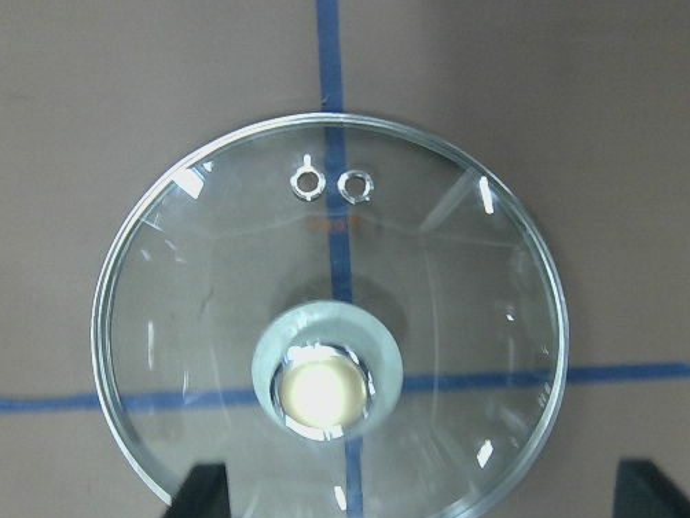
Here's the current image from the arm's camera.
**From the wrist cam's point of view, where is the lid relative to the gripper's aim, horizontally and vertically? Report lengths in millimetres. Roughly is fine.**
left: 35 millimetres, then up: 13 millimetres

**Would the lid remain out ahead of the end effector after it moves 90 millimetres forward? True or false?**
true

